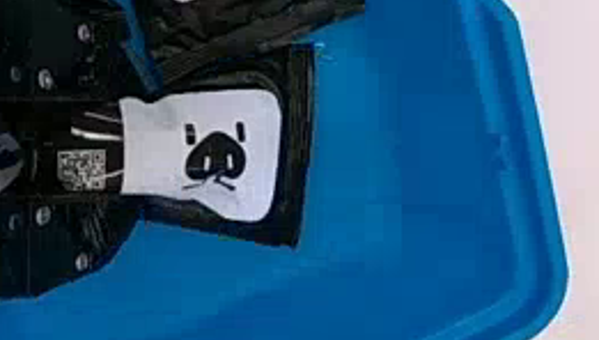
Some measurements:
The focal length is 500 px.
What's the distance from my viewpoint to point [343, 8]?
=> Seen from the camera, point [343, 8] lies at a depth of 0.208m.
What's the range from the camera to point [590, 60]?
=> The camera is separated from point [590, 60] by 0.254m.
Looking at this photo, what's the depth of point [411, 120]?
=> The depth of point [411, 120] is 0.216m.
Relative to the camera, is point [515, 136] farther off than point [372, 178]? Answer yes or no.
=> no
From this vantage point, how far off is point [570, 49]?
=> The distance between the camera and point [570, 49] comes out to 0.250m.
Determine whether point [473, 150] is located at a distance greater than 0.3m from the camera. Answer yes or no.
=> no
